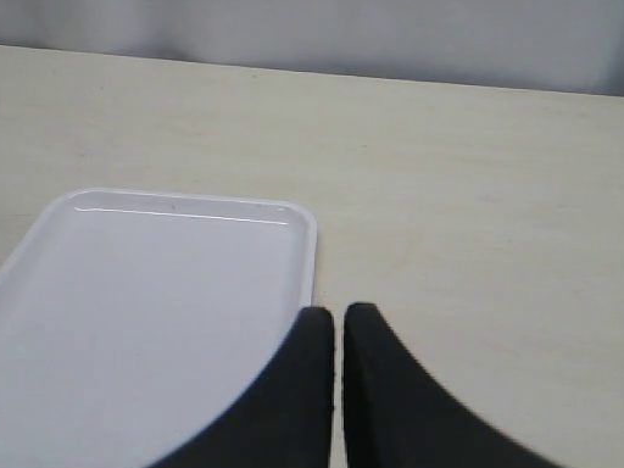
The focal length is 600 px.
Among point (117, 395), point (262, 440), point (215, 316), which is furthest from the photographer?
point (215, 316)

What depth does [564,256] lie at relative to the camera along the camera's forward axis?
44.8cm

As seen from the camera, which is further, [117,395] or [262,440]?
[117,395]

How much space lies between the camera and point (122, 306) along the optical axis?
0.39m

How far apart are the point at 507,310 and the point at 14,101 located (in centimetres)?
51.7

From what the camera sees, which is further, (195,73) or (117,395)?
(195,73)

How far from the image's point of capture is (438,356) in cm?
36.7

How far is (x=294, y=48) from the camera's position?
2.367 ft

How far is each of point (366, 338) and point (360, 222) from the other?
1.226ft

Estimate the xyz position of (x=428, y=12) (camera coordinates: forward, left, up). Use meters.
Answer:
(0.683, -0.134, 0.254)

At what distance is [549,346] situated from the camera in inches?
14.87

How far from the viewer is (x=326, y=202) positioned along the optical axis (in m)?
0.49

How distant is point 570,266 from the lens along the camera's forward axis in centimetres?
43.9

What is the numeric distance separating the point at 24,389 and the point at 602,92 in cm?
67.7

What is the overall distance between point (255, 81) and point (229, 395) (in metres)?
0.43

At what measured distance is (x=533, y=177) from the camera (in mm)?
536

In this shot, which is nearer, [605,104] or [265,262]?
[265,262]

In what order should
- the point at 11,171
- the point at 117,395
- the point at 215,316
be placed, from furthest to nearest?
the point at 11,171
the point at 215,316
the point at 117,395

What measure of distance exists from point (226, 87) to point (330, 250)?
0.31 meters

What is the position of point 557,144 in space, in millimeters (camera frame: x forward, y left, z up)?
(590, -242, 88)

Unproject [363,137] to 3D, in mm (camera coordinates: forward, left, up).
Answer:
(586, -51, 95)

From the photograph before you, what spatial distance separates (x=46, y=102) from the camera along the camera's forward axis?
0.61 meters

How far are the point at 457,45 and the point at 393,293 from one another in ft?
1.35
